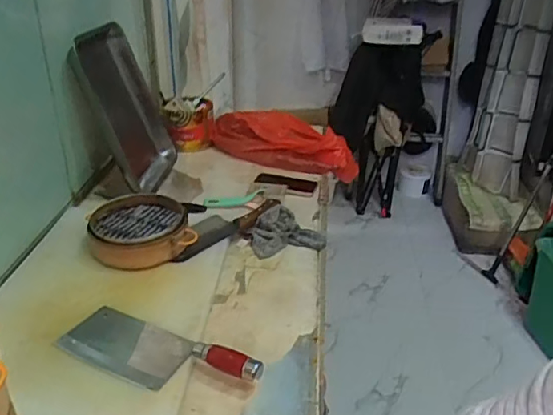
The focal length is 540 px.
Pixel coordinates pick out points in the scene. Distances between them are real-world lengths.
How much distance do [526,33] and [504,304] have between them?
3.455 ft

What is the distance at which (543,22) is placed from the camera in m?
2.092

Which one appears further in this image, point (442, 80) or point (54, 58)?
point (442, 80)

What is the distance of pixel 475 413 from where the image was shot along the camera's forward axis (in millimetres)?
329

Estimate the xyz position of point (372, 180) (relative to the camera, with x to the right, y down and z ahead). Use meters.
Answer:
(0.440, -0.123, 2.487)

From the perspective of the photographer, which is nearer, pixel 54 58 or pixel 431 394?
pixel 54 58

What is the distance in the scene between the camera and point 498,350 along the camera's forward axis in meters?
1.824

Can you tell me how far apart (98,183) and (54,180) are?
90 mm

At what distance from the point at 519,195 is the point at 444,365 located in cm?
97.7

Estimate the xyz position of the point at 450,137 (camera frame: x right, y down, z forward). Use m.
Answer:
(0.809, -0.325, 2.514)

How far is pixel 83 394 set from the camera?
66.7 centimetres

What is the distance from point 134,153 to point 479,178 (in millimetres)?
1674

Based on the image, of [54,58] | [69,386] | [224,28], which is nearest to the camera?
[69,386]

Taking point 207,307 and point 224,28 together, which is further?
point 224,28

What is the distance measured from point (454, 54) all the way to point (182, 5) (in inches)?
54.95

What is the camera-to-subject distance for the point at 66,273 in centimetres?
91.3

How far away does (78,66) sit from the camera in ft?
3.567

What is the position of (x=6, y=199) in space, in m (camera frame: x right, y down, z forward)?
(-0.580, -0.016, 1.160)

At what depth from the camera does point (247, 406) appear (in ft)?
2.320

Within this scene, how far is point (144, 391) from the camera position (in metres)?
0.697

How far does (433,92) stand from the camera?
2694mm

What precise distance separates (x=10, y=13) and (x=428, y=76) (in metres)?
2.023

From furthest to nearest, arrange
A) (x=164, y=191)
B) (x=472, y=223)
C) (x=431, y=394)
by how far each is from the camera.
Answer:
(x=472, y=223) → (x=431, y=394) → (x=164, y=191)
